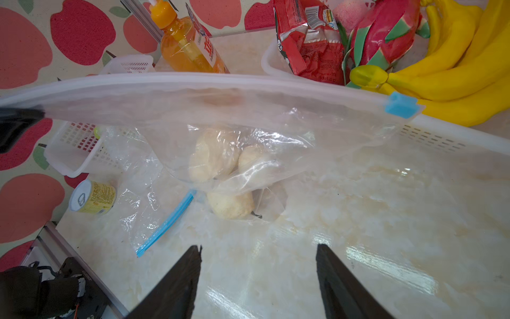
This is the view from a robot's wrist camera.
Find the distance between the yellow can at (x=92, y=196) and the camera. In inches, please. The yellow can at (x=92, y=196) sits about 17.2 inches away.
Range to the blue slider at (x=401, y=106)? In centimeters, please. It's roughly 9.8 centimeters from the lens.
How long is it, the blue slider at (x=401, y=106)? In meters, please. Probably 0.020 meters.
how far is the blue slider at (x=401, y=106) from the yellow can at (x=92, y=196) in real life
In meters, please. My estimate is 0.603 meters.
